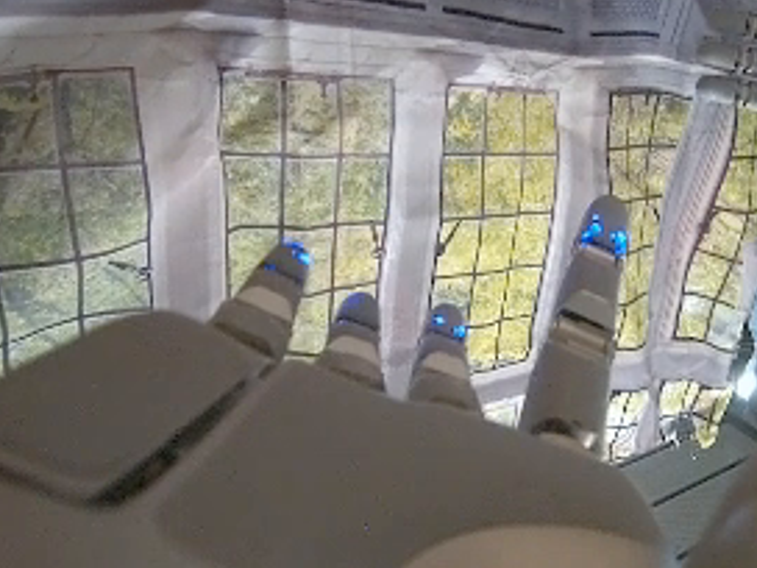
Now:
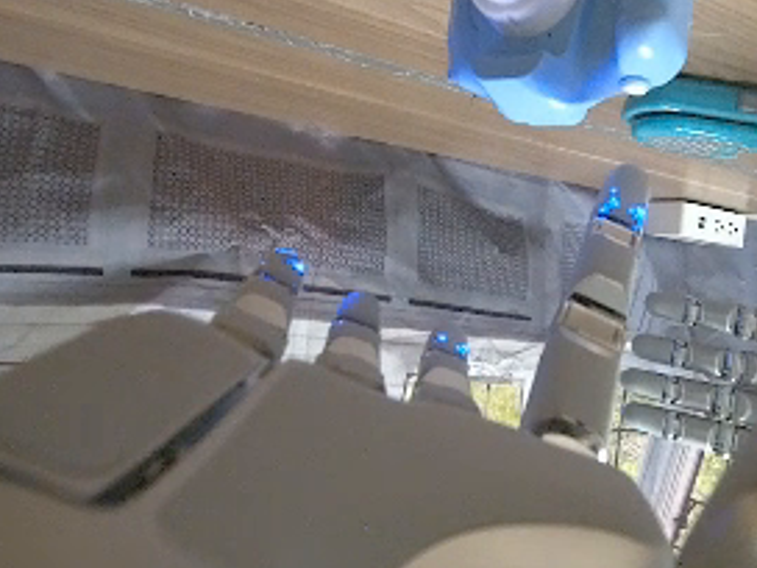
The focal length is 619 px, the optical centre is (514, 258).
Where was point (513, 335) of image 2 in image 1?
[546, 47]
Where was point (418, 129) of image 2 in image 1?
out of view
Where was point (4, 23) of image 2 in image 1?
out of view
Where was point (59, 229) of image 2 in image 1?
out of view
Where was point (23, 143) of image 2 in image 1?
out of view
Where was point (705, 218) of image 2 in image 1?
out of view
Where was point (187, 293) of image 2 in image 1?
out of view
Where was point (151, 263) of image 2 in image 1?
out of view
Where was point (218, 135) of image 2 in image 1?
out of view
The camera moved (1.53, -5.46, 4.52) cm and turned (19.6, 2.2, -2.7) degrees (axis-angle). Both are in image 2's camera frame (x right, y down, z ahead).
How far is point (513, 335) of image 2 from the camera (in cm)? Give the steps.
In image 1: (546, 47)
Lens distortion: small, but non-square pixels can throw off triangulation
Estimated depth ≈ 73.2 cm
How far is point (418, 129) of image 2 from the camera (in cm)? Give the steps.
In image 1: out of view, so can't triangulate
Estimated depth ≈ 56.1 cm
